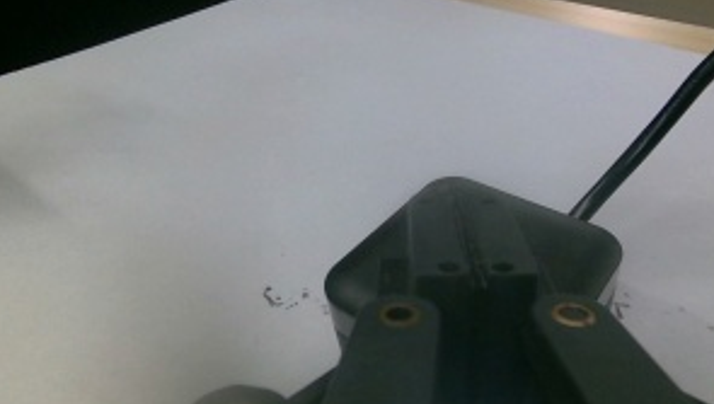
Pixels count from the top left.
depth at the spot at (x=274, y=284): 0.21 m.
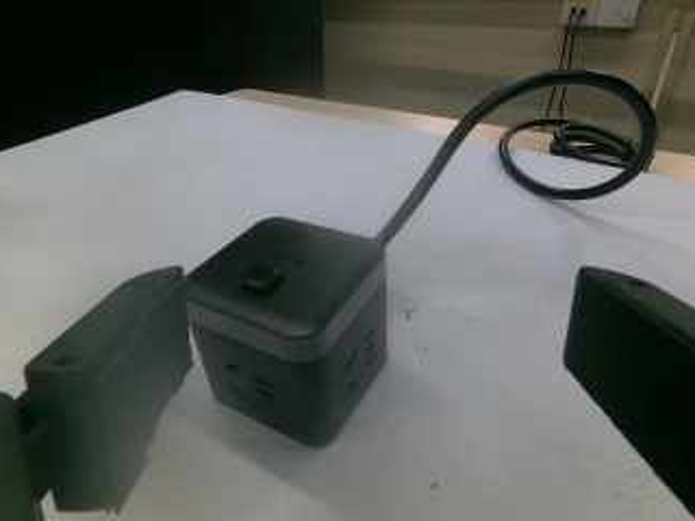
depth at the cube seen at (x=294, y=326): 0.14 m.
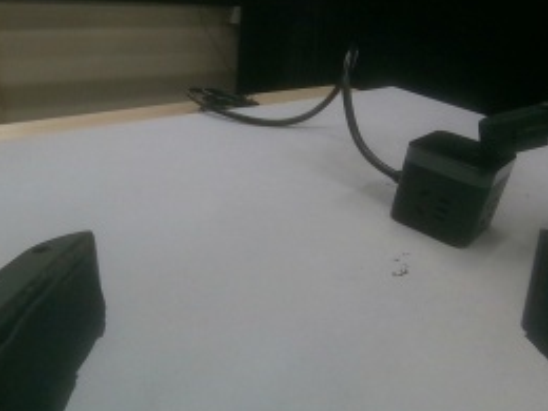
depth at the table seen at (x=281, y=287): 0.24 m.
